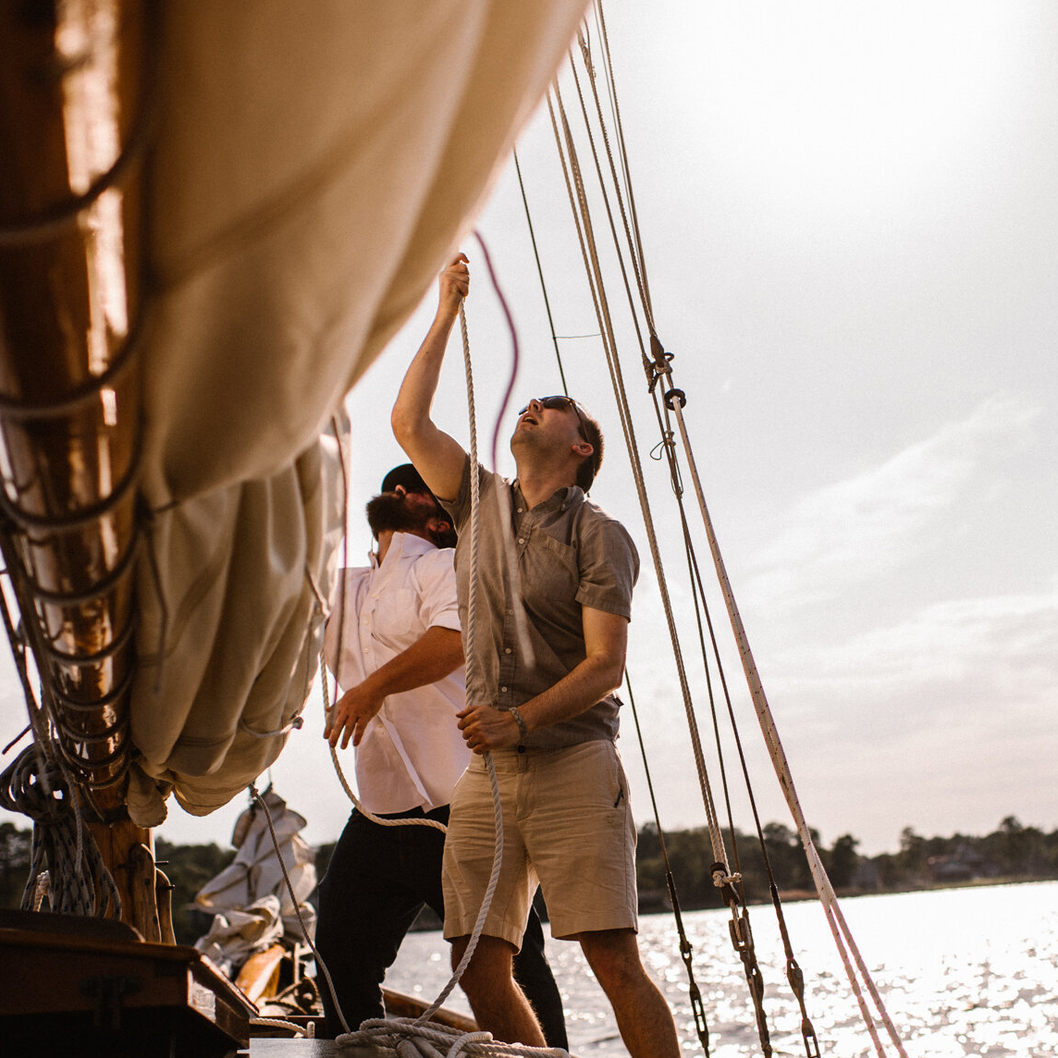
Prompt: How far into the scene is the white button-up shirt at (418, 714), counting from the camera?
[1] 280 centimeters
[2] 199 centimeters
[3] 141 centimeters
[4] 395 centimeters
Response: 4

